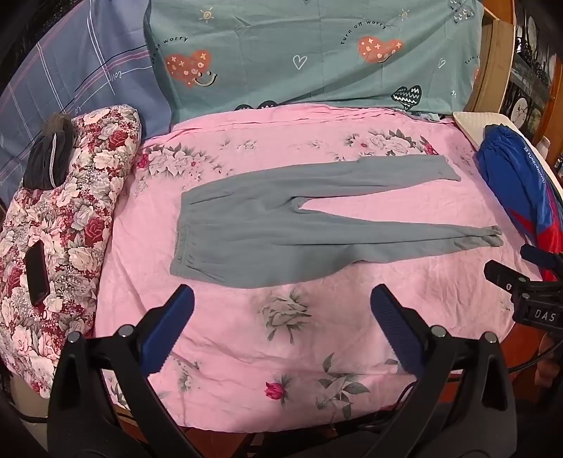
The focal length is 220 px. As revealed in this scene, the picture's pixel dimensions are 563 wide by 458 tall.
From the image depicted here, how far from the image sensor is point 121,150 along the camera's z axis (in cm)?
45.4

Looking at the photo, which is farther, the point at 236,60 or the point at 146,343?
the point at 236,60

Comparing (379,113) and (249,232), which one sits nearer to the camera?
(249,232)

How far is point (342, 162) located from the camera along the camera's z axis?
1.603 ft

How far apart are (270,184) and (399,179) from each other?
0.31 metres

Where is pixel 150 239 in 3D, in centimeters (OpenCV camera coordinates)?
(-27.5, 3.2, 39.5)

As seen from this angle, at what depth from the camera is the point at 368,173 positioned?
0.46 metres

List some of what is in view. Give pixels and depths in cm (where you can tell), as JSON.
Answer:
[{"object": "red-and-white floral quilt", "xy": [70, 218]}, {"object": "pink floral sheet", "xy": [282, 338], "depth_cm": 28.0}, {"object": "dark pouch", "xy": [49, 158]}, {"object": "black phone", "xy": [37, 274]}]

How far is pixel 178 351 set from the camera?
26.7 cm

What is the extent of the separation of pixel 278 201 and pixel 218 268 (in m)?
0.17

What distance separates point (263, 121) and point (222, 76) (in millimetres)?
201

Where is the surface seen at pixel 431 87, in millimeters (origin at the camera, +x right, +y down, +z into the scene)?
(586, -534, 567)

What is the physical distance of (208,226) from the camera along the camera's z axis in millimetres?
397

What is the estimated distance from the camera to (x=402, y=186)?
44.5 cm

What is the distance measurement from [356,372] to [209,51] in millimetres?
799

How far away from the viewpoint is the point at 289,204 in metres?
0.43

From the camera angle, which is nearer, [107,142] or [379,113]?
[107,142]

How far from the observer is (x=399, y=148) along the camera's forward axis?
1.733 feet
